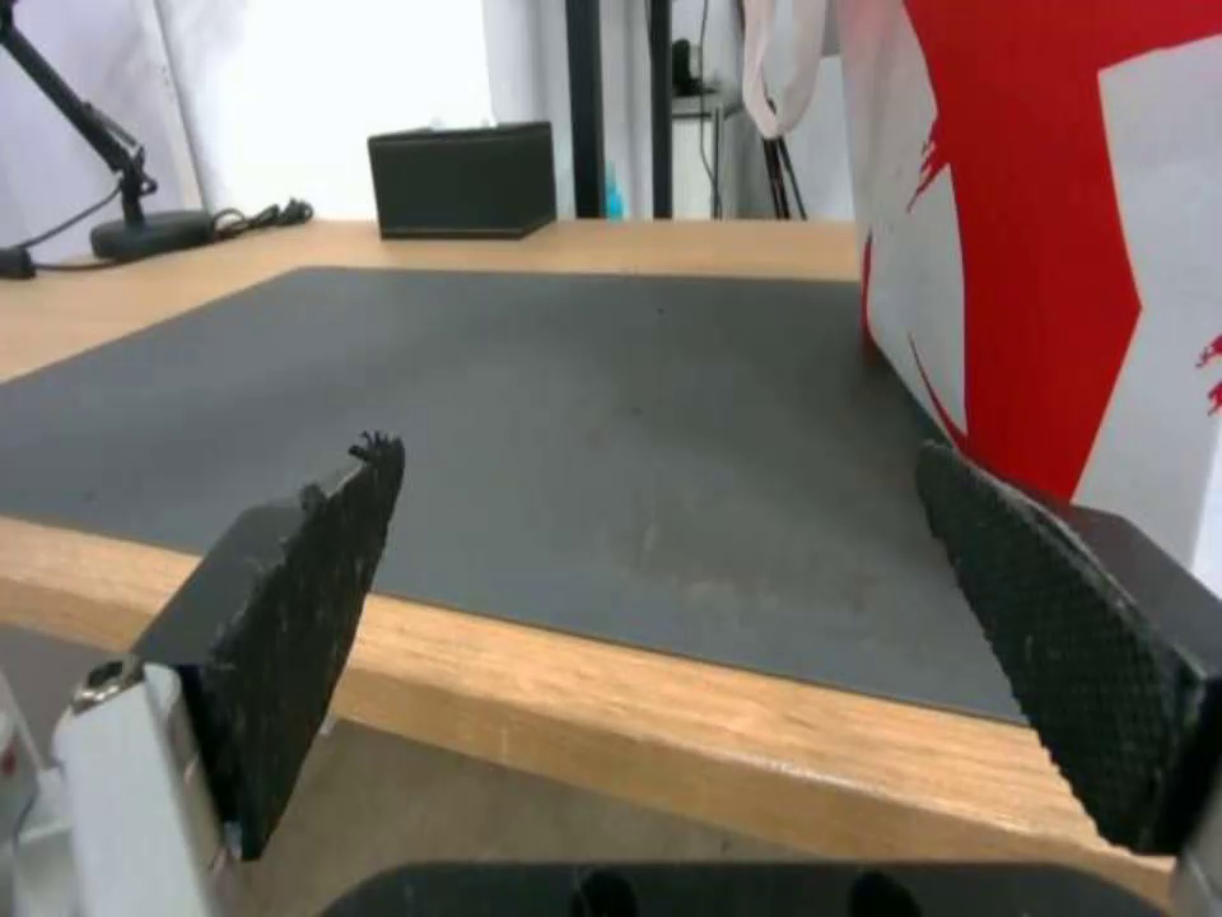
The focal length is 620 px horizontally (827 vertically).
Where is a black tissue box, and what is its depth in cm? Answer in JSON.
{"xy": [481, 182], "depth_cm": 74.5}
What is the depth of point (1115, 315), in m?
0.17
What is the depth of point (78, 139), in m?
1.02
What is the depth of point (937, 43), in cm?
20.9
